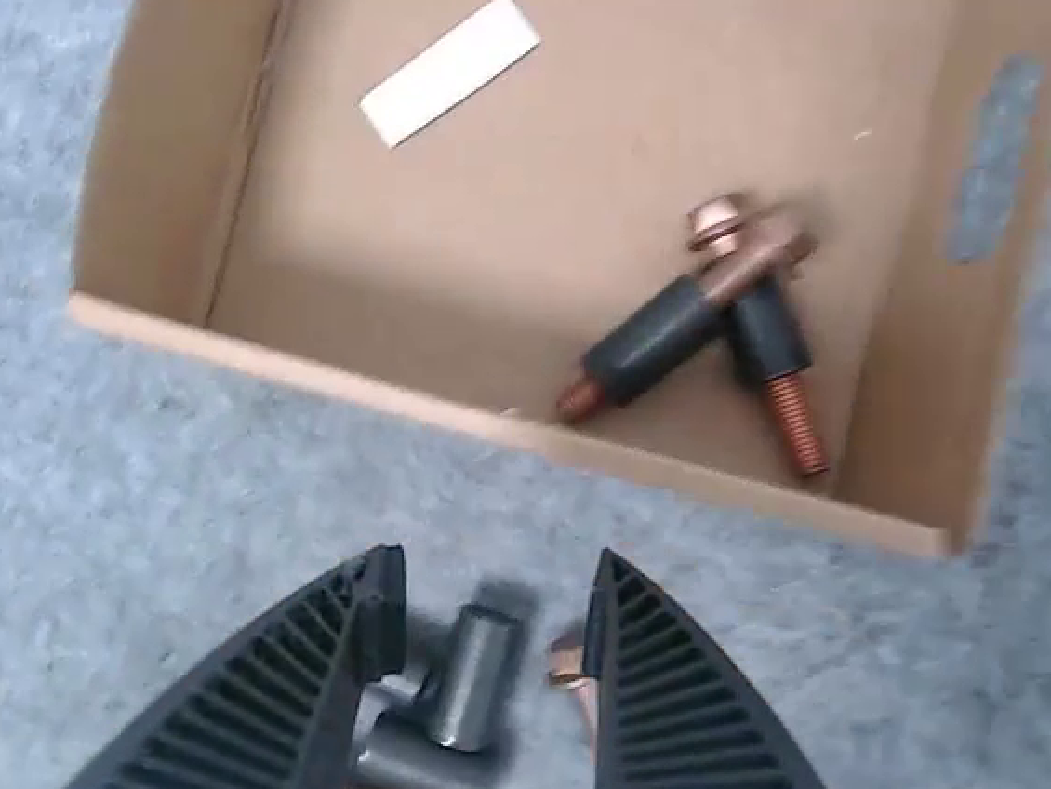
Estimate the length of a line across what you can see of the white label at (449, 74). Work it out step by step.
Actual size ≈ 1.9 cm
Endpoints: (429, 46), (467, 97)
Size in pixels = √((467 − 429)² + (97 − 46)²) = 64 px
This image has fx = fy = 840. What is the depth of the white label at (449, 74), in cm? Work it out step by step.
Distance = focal length × actual size ÷ size in pixels = 840 × 1.9 ÷ 64 = 24.9 cm
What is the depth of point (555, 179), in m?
0.24
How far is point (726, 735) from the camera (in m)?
0.09
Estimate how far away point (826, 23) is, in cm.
23.5
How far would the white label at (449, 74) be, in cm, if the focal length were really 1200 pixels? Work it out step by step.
Distance = focal length × actual size ÷ size in pixels = 1200 × 1.9 ÷ 64 = 35.6 cm
